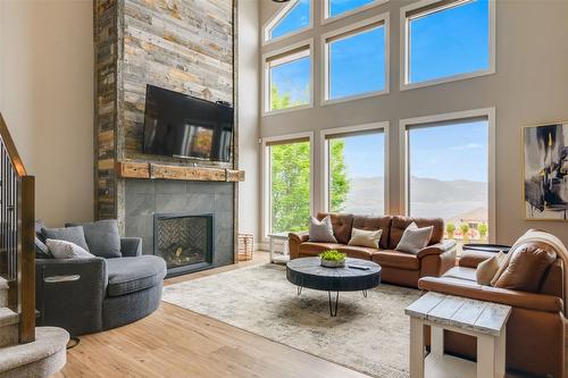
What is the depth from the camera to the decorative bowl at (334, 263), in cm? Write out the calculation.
Opposite edges: (320, 263), (345, 264)
Physical size across the view ≈ 28.2 cm
Size in pixels = √((345 − 320)² + (264 − 263)²) = 25 px
Focal length ≈ 350 px
Depth = focal length × physical size ÷ size in pixels = 350 × 28.2 ÷ 25 = 394.8 cm
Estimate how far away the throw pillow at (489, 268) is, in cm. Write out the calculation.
Opposite edges: (500, 251), (479, 284)
Physical size across the view ≈ 31.1 cm
Size in pixels = √((500 − 479)² + (284 − 251)²) = 39 px
Depth = focal length × physical size ÷ size in pixels = 350 × 31.1 ÷ 39 = 279.1 cm
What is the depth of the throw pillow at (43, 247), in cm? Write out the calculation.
Opposite edges: (36, 235), (39, 258)
Physical size across the view ≈ 21.8 cm
Size in pixels = √((39 − 36)² + (258 − 235)²) = 23 px
Depth = focal length × physical size ÷ size in pixels = 350 × 21.8 ÷ 23 = 331.7 cm
